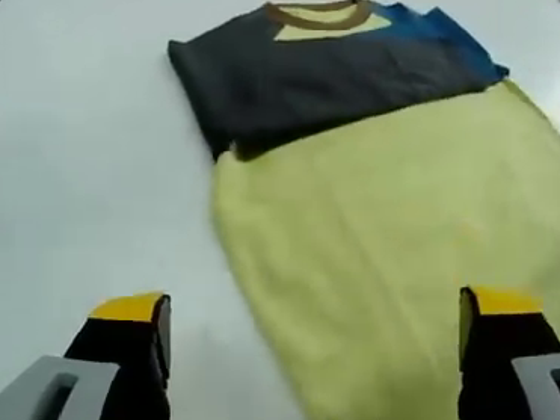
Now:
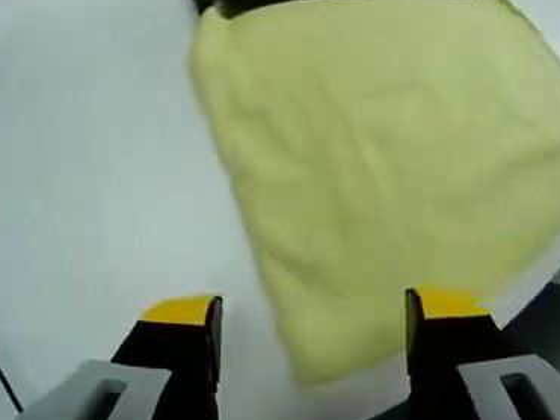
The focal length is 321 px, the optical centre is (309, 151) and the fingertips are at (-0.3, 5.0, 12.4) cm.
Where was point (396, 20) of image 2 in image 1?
[419, 147]
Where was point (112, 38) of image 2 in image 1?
[115, 178]
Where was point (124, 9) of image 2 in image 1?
[124, 137]
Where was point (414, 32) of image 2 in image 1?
[438, 159]
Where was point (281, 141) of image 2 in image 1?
[323, 315]
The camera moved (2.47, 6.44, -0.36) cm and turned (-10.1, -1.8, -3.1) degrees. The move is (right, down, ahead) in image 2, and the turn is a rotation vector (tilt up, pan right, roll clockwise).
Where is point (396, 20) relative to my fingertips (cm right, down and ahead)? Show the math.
Match in image 1: (419, 147)
Lens distortion: too large to triangulate
Estimated depth ≈ 24.0 cm
Right of the camera ≈ 7.1 cm
Down from the camera ≈ -10.7 cm
From the fingertips = (right, down, depth) - fingertips = (7.1, -10.7, 24.0) - (-0.3, 5.0, 12.4) = (7.4, -15.7, 11.6) cm
If I closed now, would that point be between the fingertips? no
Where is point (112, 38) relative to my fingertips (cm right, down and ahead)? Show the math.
Match in image 1: (115, 178)
Lens distortion: too large to triangulate
Estimated depth ≈ 19.9 cm
Right of the camera ≈ -14.9 cm
Down from the camera ≈ -8.5 cm
From the fingertips = (right, down, depth) - fingertips = (-14.9, -8.5, 19.9) - (-0.3, 5.0, 12.4) = (-14.6, -13.5, 7.5) cm
If I closed now, would that point be between the fingertips? no
